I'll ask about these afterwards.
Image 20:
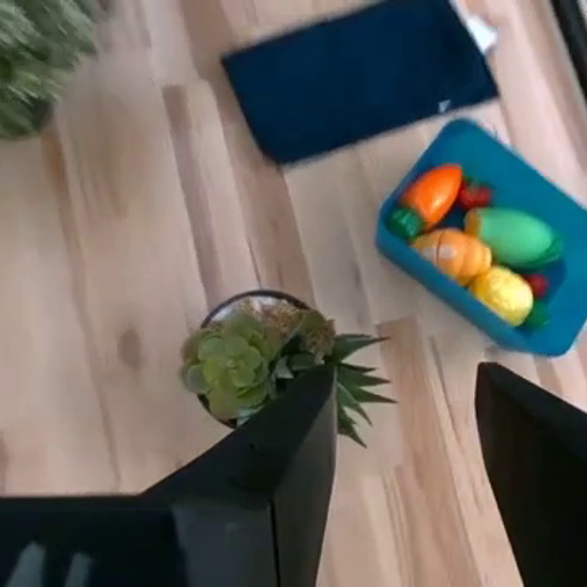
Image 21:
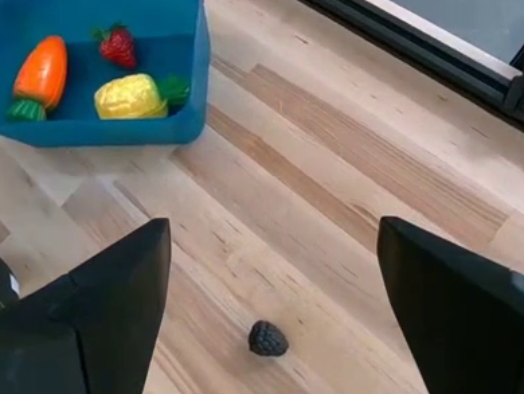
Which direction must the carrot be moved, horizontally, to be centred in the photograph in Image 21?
Right.
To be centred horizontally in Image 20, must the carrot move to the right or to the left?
Left.
